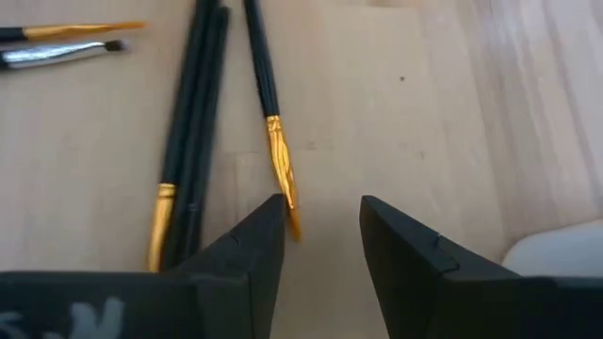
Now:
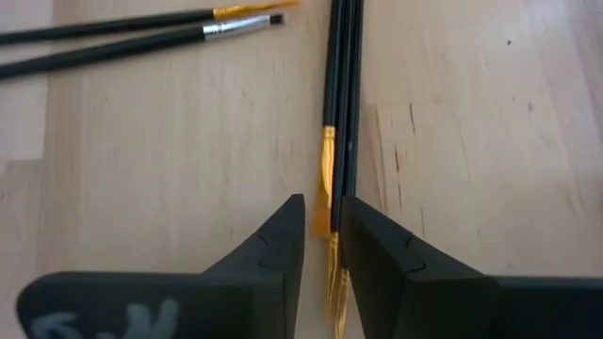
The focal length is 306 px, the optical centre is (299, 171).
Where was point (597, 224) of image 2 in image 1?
hidden
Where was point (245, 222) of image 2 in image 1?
hidden
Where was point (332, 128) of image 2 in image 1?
[170, 185]
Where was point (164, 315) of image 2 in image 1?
on the gripper
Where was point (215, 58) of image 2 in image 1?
[28, 90]
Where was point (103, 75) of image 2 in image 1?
out of view
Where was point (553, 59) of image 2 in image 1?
[450, 99]
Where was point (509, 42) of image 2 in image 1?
[402, 79]
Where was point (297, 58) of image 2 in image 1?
[139, 92]
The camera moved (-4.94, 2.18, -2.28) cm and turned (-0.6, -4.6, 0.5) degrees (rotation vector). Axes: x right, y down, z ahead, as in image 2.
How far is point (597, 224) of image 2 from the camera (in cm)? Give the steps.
Match in image 1: hidden, so can't triangulate
Depth by eye ≈ 13.4 cm
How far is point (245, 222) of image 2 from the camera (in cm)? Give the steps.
Match in image 1: hidden, so can't triangulate
Depth by eye ≈ 12.4 cm
